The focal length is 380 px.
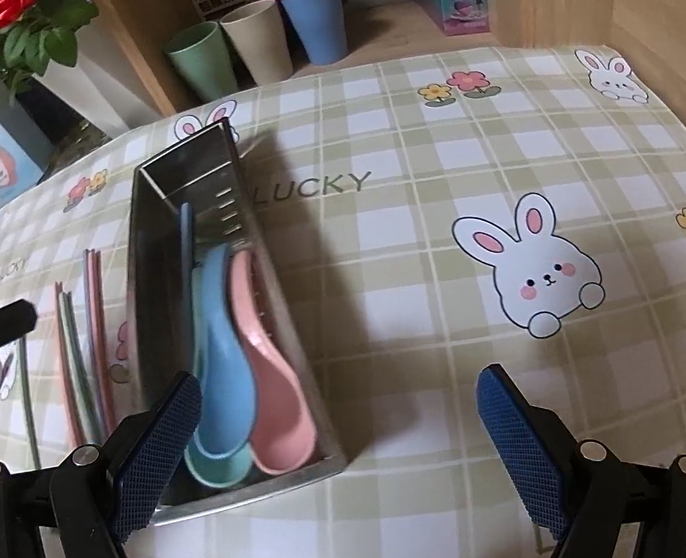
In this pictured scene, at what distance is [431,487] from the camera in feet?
0.516

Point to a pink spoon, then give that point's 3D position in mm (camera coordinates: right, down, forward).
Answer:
[274, 396], at (-33, 57, 175)

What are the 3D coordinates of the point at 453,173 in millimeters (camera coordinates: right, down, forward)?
(80, -76, 259)

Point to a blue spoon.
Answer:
[218, 360]

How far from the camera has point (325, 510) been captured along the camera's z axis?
6.33 inches

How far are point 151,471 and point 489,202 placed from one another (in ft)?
0.782

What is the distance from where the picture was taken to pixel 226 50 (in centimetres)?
38.7

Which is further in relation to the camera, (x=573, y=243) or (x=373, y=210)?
(x=373, y=210)

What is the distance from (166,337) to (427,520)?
18.3 centimetres

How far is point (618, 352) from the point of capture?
167mm

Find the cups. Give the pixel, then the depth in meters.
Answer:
[258,39], 0.380 meters

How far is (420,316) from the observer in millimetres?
207

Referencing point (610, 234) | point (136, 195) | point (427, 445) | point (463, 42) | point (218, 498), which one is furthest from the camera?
point (463, 42)

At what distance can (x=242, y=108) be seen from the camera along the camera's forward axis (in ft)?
1.191

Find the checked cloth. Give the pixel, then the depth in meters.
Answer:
[465, 249], 0.223 meters

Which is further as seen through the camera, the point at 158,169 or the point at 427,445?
the point at 158,169

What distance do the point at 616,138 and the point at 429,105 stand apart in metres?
0.171

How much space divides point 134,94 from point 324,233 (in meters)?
0.350

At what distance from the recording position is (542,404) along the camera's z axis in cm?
16.6

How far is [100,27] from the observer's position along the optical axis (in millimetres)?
275

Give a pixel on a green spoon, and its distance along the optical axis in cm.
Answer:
(213, 468), 15.7 cm

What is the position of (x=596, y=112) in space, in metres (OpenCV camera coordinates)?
(0.230, -0.150, 0.265)
